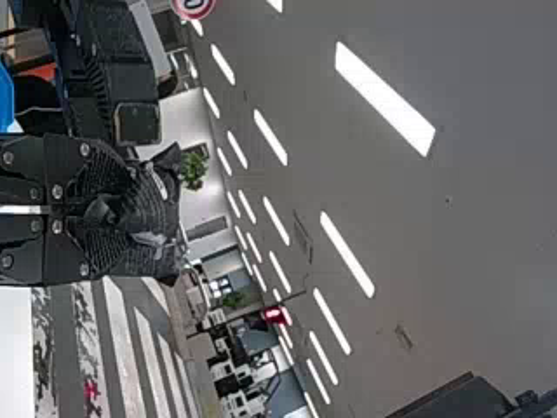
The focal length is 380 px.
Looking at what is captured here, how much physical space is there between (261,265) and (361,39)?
606.6cm

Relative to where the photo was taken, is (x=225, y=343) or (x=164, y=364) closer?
(x=164, y=364)

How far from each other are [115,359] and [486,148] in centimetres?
317.6

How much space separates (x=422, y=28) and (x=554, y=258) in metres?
1.55

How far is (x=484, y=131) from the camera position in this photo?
2.27 metres

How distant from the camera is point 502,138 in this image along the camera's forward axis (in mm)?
2181

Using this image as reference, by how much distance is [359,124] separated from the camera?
3.55 m

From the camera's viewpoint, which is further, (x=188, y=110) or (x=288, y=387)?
(x=288, y=387)

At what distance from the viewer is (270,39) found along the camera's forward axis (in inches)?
185.55

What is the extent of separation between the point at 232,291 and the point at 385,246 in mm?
5161

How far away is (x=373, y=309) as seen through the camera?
478.0cm

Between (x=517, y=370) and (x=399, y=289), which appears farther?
(x=399, y=289)

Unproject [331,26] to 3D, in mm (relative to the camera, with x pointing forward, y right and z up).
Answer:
(3416, 469, 1634)

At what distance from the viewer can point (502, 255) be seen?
2.48 meters

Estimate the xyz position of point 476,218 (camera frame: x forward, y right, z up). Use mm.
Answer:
(2578, 1290, -63)

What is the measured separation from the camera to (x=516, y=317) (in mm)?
2554

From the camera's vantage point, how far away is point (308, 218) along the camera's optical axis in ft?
18.99
